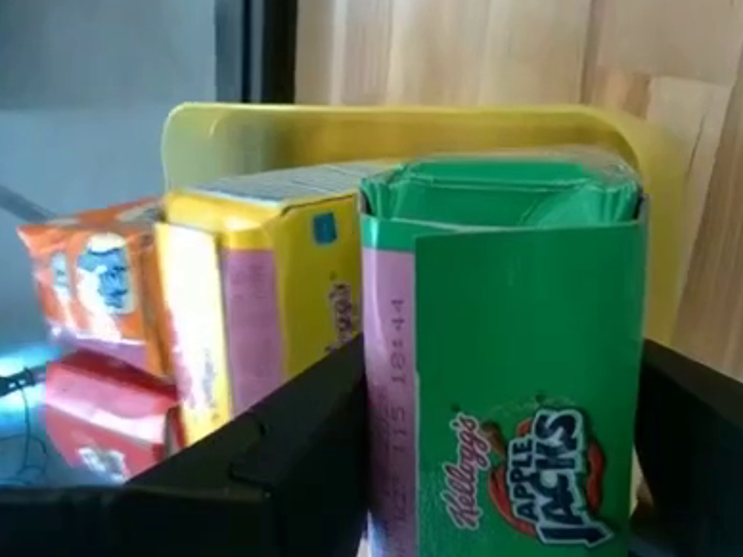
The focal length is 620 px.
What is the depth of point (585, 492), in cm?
7.7
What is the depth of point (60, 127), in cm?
204.7
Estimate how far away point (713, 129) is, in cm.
19.3
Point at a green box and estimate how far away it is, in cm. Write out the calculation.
Location: (506, 379)
Edges: (366, 373), (638, 373)
Apparent size = 638 - 366 = 272 px
Physical size ≈ 3.5 cm
Distance = focal length * physical size / apparent size = 620 * 3.5 / 272 = 8.0 cm
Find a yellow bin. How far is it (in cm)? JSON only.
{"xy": [405, 136], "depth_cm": 23.0}
